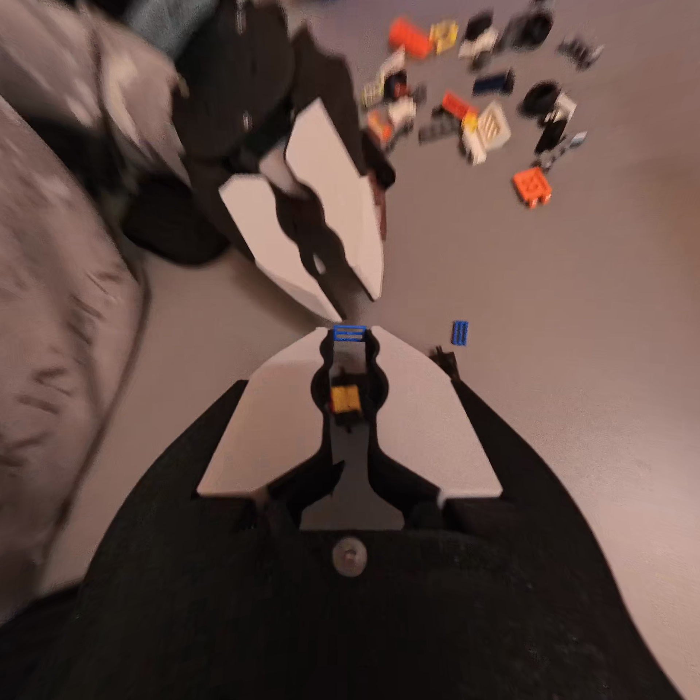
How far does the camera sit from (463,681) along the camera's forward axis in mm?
38

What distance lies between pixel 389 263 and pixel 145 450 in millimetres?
246

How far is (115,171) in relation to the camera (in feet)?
1.143

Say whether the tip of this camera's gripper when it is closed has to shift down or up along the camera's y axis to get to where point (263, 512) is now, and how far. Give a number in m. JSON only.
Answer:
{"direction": "down", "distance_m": 0.042}

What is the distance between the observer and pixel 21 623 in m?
0.199

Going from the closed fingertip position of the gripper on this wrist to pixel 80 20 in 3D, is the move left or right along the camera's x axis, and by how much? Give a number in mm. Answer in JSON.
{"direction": "left", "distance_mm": 219}

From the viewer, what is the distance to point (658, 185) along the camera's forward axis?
181 mm

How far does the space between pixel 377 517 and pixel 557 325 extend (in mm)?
155

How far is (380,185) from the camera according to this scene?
176 millimetres

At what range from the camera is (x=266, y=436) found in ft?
0.249

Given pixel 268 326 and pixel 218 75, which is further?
pixel 268 326

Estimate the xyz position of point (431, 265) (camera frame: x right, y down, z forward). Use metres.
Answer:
(0.059, -0.061, 0.213)

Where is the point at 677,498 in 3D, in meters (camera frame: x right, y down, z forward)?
(0.150, 0.068, 0.134)

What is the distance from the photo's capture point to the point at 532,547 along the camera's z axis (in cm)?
5.4

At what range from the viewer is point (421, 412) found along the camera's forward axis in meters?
0.083

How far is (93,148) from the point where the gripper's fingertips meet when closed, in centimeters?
38.5

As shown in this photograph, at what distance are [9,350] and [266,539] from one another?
0.266 metres

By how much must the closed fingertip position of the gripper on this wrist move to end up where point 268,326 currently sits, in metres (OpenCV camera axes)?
(-0.067, -0.011, 0.097)

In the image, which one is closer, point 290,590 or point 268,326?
point 290,590

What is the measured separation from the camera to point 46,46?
23.5cm

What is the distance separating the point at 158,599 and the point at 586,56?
374 mm

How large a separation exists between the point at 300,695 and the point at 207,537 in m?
0.029

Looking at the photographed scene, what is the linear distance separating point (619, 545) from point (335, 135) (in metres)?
0.230

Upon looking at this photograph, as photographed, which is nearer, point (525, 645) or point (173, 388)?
point (525, 645)

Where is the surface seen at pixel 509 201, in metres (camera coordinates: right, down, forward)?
(0.113, -0.105, 0.209)

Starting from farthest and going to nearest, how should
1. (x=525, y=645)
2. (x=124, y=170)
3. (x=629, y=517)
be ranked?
(x=124, y=170), (x=629, y=517), (x=525, y=645)

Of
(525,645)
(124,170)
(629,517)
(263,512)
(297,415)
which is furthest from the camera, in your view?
(124,170)
